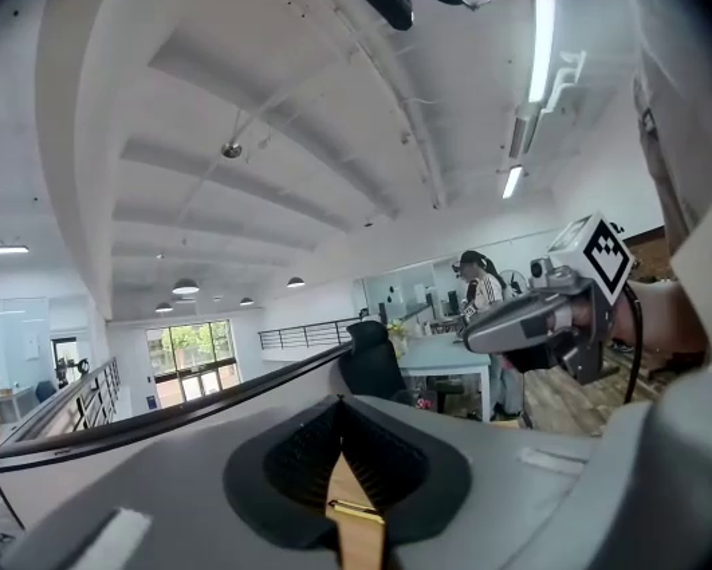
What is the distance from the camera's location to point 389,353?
51.00 inches

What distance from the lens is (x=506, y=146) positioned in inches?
114.59

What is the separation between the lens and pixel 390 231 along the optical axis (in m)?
5.890

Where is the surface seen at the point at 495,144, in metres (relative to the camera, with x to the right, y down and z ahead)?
(2.475, -2.537, 2.871)

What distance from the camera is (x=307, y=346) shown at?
21.819 feet

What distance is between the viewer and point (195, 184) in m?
2.688

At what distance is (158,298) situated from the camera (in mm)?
4741

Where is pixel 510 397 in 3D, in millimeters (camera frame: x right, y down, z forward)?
(1531, 1068, 1550)

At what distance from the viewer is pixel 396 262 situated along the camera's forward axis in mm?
5872

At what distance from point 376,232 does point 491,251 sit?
3.245 meters

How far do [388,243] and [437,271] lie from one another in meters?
1.929

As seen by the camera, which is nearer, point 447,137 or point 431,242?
point 447,137

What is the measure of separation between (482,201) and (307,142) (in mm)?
4571

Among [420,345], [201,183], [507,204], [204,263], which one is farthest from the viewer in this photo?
[204,263]

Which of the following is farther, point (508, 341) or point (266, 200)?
point (266, 200)

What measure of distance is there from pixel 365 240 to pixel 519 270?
4.356 meters

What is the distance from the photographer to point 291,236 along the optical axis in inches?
231.56

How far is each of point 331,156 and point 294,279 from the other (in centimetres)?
366.8

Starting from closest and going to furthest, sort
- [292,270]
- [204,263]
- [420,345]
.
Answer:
[420,345]
[204,263]
[292,270]

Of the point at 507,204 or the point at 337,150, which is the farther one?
the point at 507,204

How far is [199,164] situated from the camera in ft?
7.844

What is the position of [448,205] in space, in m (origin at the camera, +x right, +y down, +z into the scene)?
(2.524, -2.186, 5.183)

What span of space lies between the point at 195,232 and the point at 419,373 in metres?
5.165
